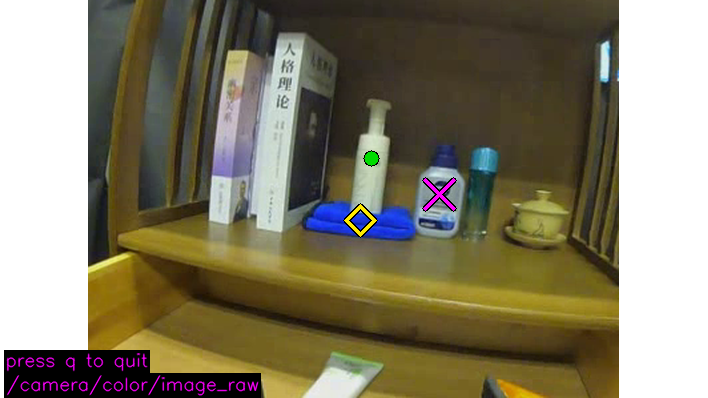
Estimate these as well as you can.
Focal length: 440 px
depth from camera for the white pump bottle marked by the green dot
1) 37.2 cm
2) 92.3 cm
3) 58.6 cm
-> 3
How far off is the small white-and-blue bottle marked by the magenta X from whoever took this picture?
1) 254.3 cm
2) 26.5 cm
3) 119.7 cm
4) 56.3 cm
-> 4
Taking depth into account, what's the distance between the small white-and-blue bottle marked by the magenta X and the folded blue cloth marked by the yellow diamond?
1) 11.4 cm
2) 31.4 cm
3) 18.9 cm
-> 1
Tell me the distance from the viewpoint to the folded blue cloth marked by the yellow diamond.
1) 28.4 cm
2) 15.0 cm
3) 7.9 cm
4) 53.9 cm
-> 4
